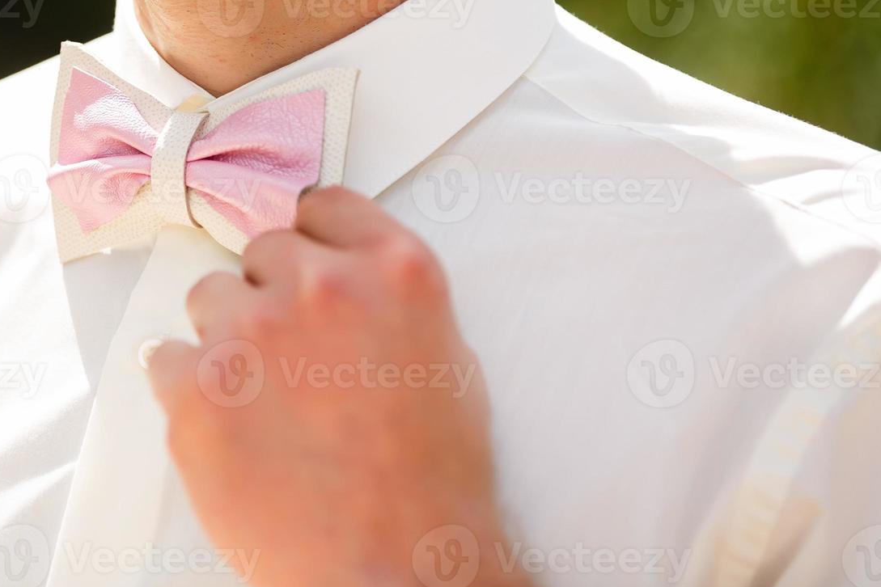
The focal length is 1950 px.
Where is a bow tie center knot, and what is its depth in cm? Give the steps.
Pixel: (174, 166)
Edge pixels: (169, 222), (180, 111)
Apparent span = √((180 − 169)² + (222 − 111)²) = 112 px
Physical span ≈ 4.1 cm
Depth = focal length × physical span ÷ apparent span = 1950 × 4.1 ÷ 112 = 71.4 cm
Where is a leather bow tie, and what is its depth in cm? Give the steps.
Pixel: (188, 156)
Edge pixels: (52, 170), (345, 141)
Apparent span = √((345 − 52)² + (170 − 141)²) = 294 px
Physical span ≈ 10.7 cm
Depth = focal length × physical span ÷ apparent span = 1950 × 10.7 ÷ 294 = 71.0 cm
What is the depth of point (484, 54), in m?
0.737
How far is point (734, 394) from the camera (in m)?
0.671
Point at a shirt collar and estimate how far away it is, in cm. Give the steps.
Pixel: (405, 51)
Edge pixels: (131, 83), (552, 15)
Apparent span = √((552 − 131)² + (83 − 15)²) = 426 px
Physical span ≈ 16.1 cm
Depth = focal length × physical span ÷ apparent span = 1950 × 16.1 ÷ 426 = 73.7 cm
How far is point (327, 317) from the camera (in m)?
0.646
